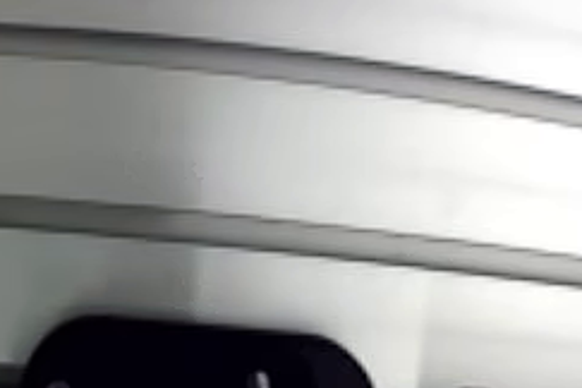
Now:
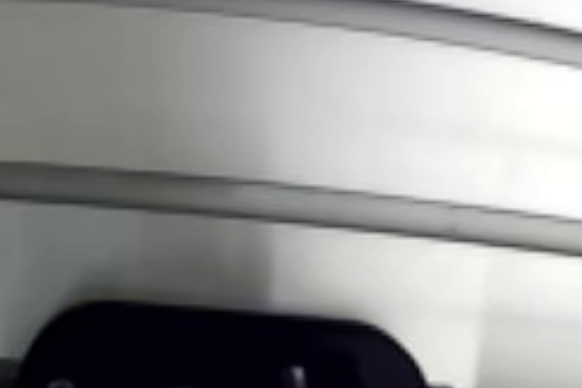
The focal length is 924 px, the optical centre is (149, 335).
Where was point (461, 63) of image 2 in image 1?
[406, 112]
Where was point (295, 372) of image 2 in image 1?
[259, 377]
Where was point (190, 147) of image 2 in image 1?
[173, 185]
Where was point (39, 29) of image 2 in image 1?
[45, 83]
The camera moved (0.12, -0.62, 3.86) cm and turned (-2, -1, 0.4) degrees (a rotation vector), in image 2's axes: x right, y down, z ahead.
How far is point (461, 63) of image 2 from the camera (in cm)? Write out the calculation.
Same point in image 1: (406, 112)
Lens distortion: too large to triangulate
Depth by eye ≈ 21.5 cm
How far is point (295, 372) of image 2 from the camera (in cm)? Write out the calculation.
Same point in image 1: (259, 377)
Lens distortion: small
With the camera's turn undone = (259, 377) rotated by (2, 1, -0.4) degrees = (275, 344)
Disparity in y = 344 - 372 = -28 px
Pixels from centre = 344 - 335 = 9 px
Depth = (focal length × move down - pixels from centre × move ahead) / disparity = (924 × (-0.62) - 9 × 3.86) / (-28) = (-572.88 - 34.74) / (-28) = -607.62 / (-28) = 21.7 cm
